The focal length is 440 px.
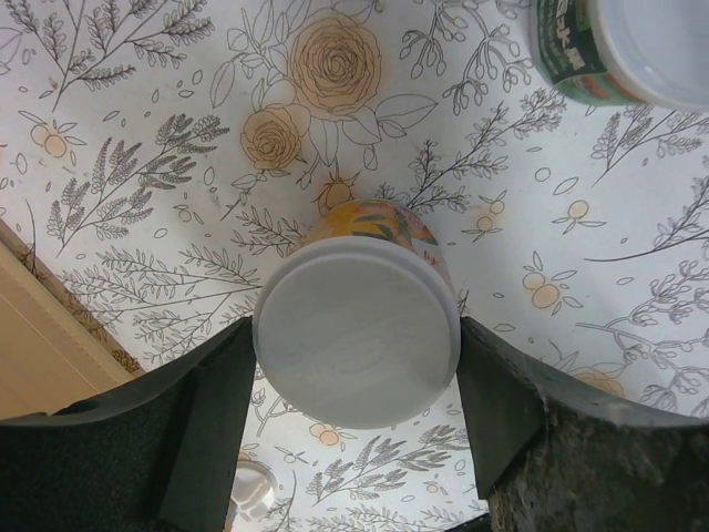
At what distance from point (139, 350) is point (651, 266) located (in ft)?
0.86

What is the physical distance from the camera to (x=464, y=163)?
18.7cm

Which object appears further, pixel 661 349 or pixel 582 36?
pixel 661 349

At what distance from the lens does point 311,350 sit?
134 millimetres

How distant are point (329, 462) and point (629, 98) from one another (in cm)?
22.6

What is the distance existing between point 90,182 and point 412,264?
0.17m

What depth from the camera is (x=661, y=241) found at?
0.19 meters

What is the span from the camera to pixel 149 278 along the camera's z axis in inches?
8.69

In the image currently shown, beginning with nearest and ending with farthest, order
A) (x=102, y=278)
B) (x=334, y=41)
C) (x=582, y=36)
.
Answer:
(x=582, y=36) → (x=334, y=41) → (x=102, y=278)

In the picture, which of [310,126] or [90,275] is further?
[90,275]

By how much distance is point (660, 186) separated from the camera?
7.17 inches

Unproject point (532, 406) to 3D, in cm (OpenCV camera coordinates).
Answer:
(3.3, 2.5, 8.1)

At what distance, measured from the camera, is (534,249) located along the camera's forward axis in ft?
0.65

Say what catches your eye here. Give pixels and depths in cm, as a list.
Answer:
- floral mat (134,133): 19.6 cm

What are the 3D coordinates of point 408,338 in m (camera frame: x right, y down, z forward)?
(0.015, 0.020, 0.130)

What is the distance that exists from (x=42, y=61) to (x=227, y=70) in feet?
0.28

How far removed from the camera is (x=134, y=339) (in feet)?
0.77

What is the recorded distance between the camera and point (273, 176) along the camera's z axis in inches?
7.75
